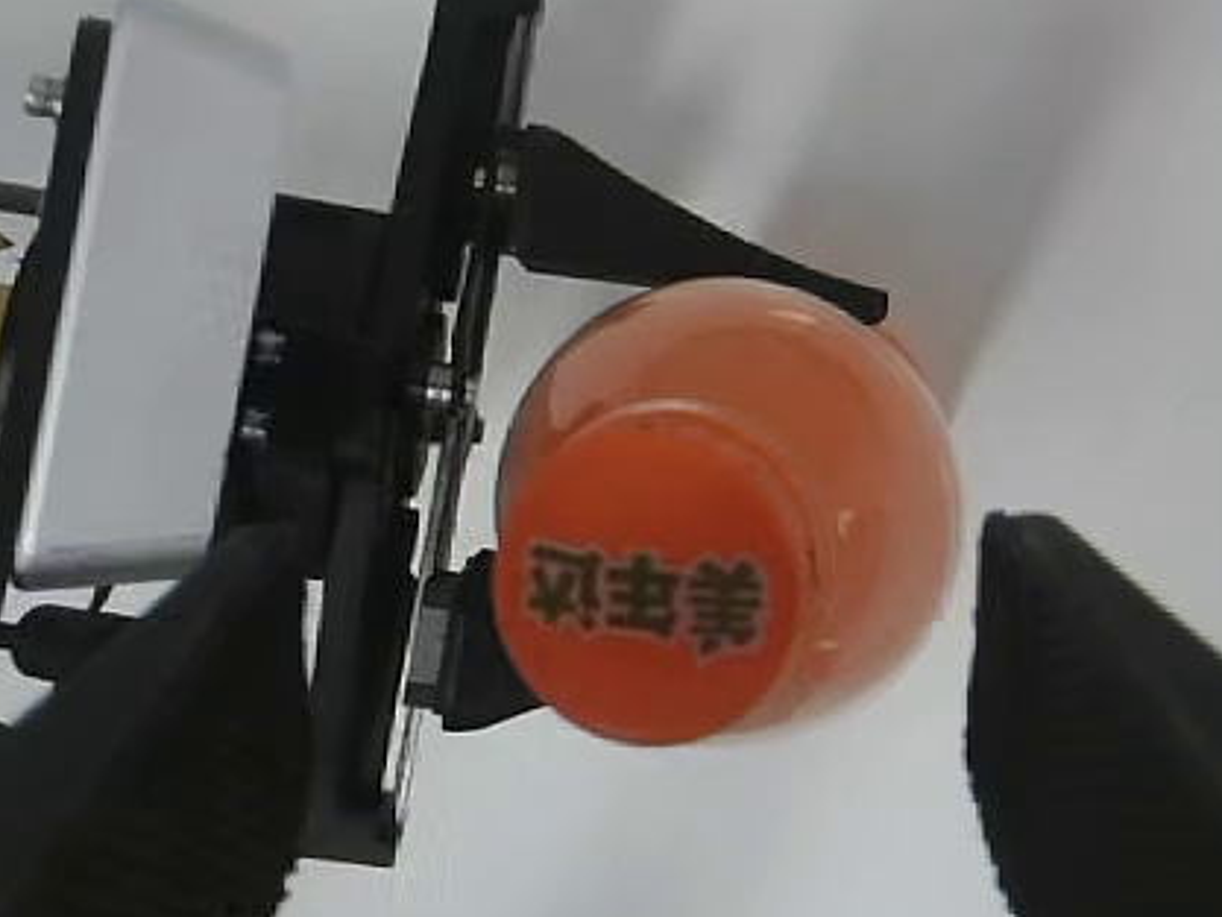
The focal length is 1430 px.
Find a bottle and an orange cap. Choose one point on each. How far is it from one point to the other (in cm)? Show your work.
Bottle: pixel (731, 505), depth: about 12.8 cm
Orange cap: pixel (654, 575), depth: about 12.7 cm
Offset across the image: about 0.9 cm
Depth offset = 12.8 - 12.7 = 0.1 cm
Total distance = sqrt(offset across the image^2 + depth offset^2) = sqrt(0.9^2 + 0.1^2) = 0.9 cm
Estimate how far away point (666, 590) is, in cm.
12.7
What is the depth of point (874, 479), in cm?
16.0
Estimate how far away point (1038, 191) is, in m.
0.35
